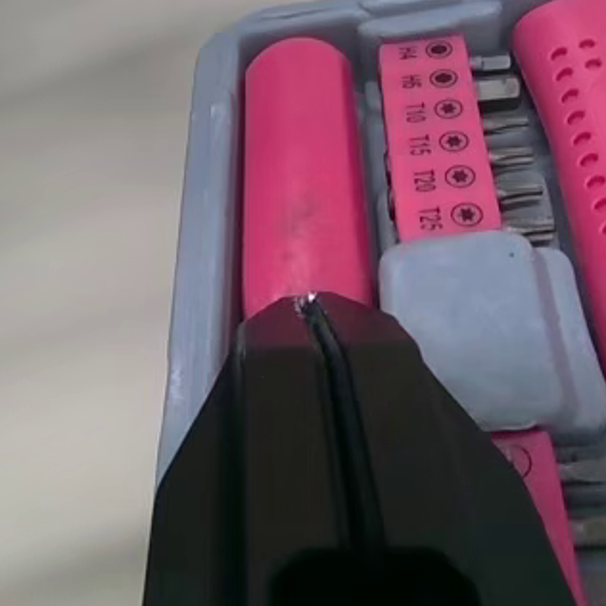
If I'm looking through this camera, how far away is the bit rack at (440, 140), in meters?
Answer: 0.130 meters
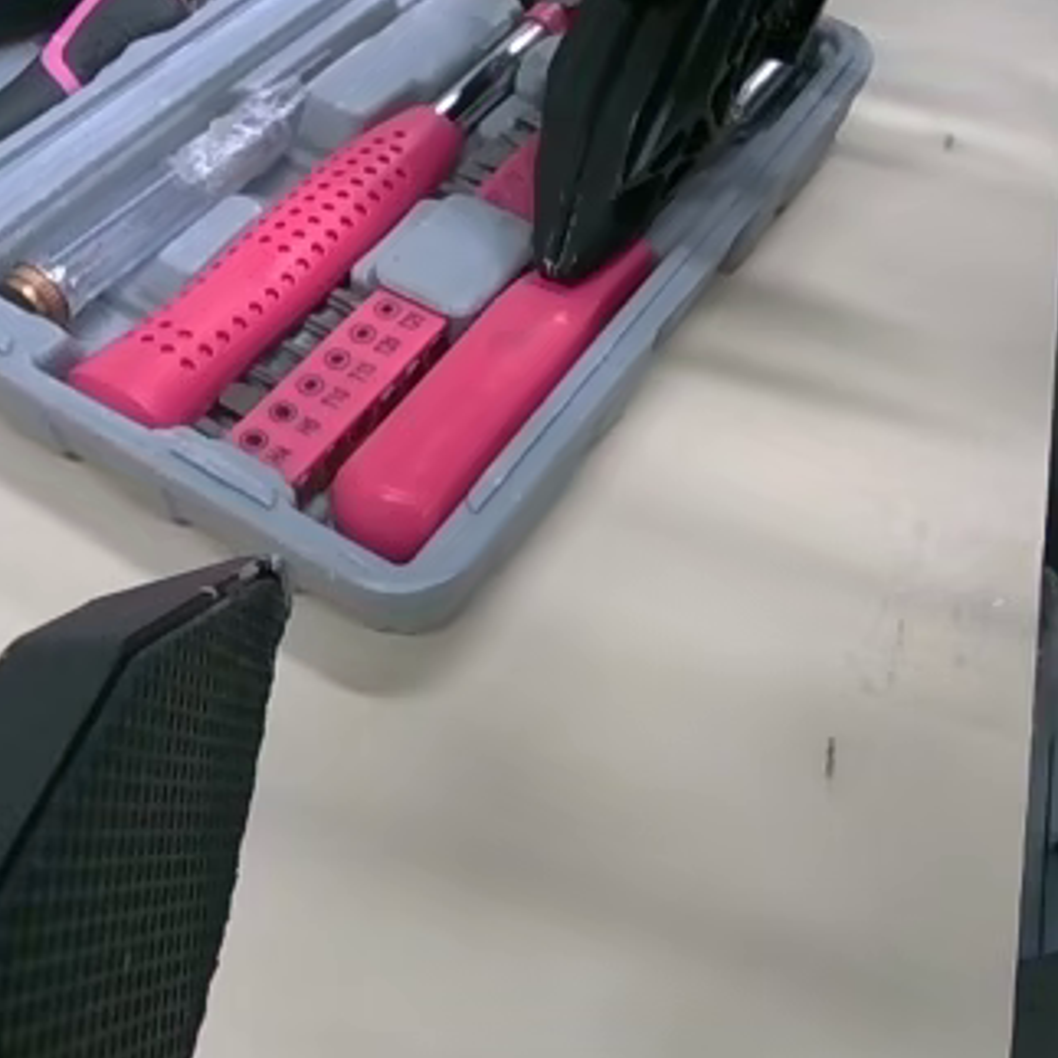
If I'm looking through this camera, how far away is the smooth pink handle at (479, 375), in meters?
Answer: 0.232 meters
